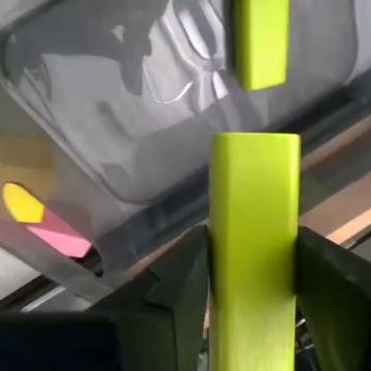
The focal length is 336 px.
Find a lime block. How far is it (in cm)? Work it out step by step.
Position in the image: (254, 232)
Endpoints: (212, 251), (294, 251)
Span in pixels = 294 − 212 = 82 px
True span ≈ 2.3 cm
Distance = focal length × true span / span in pixels = 336 × 2.3 / 82 = 9.4 cm
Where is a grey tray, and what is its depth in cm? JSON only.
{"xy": [184, 164], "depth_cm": 21.4}
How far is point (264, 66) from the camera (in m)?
0.172
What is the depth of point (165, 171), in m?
0.211
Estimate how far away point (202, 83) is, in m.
0.187
